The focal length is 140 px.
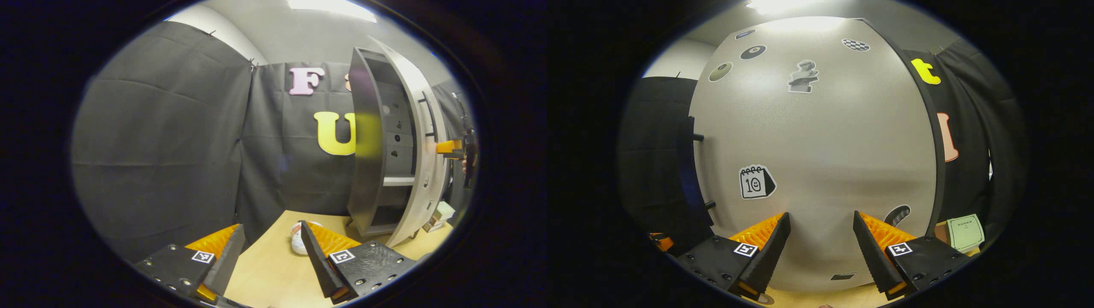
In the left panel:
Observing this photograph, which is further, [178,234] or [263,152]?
[263,152]

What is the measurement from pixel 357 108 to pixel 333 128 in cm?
27.4

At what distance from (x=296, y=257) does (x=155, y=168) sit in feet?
2.358

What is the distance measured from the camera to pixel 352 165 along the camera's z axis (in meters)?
0.766

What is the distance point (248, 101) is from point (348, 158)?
913mm

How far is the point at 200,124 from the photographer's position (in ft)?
2.214

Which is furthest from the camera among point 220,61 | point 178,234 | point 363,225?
point 220,61

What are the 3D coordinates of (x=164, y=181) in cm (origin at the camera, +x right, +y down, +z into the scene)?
(-49.7, 13.3, 47.5)

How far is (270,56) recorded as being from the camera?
2.199 m

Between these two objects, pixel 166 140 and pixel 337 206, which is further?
pixel 337 206

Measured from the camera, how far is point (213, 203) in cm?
74.9

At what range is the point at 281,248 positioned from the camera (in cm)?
44.8

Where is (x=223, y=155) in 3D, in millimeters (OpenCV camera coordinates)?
(-322, 2, 851)

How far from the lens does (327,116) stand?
84.7 centimetres

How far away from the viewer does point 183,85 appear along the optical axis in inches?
20.42

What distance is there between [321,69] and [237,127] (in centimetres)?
92.9

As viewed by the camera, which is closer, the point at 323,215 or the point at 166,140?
the point at 166,140

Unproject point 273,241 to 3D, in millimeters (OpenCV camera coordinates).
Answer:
(5, 437, 505)

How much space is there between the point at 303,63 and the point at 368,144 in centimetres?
108.1

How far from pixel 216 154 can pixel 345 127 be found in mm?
858

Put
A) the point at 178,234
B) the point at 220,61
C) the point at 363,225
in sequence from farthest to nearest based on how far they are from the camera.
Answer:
1. the point at 220,61
2. the point at 178,234
3. the point at 363,225

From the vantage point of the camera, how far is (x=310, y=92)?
919 millimetres

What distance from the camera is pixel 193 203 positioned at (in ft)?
2.012
